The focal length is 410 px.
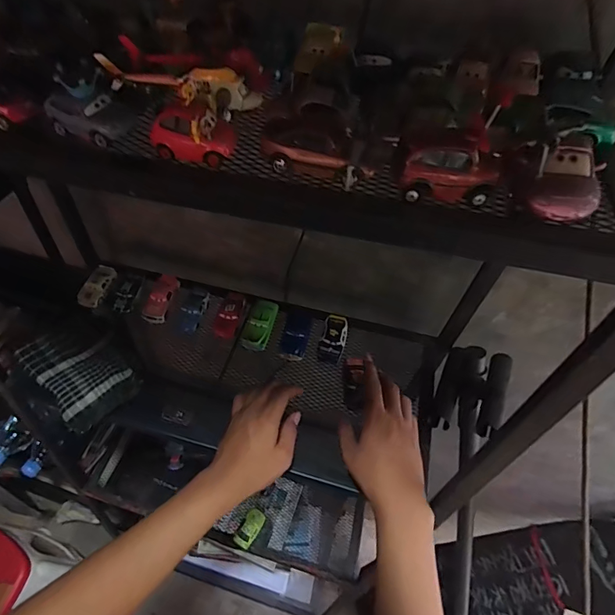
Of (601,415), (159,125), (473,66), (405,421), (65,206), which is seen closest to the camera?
(159,125)

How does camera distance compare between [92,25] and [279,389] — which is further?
[279,389]

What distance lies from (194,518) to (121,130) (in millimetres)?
348

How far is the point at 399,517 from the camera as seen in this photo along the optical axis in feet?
1.305

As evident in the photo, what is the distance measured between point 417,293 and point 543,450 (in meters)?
0.480

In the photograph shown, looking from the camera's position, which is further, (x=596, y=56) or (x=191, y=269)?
(x=191, y=269)

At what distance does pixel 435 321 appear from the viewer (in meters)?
0.636

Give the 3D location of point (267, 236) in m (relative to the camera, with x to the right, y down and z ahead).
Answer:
(-0.062, -0.100, 0.592)

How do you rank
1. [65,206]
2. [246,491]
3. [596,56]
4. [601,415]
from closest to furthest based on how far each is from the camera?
[596,56] < [246,491] < [65,206] < [601,415]

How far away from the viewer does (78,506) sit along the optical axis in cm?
120.6

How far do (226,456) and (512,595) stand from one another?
3.159ft

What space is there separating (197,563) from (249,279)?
32.64 inches

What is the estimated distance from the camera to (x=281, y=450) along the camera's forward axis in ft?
1.444

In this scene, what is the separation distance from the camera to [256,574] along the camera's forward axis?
3.506 ft

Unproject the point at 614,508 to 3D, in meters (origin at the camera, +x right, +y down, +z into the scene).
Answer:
(0.610, 0.409, 0.895)

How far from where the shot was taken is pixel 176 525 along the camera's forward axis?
0.379 metres

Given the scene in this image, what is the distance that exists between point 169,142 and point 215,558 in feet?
3.702

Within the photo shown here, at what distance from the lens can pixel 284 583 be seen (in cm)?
107.8

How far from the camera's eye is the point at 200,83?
24.9 centimetres

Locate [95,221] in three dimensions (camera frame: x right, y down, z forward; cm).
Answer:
(-33.7, -13.5, 61.7)

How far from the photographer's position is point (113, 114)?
24.7 centimetres

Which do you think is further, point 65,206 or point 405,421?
point 65,206

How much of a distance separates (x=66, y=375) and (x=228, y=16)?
42.6 cm
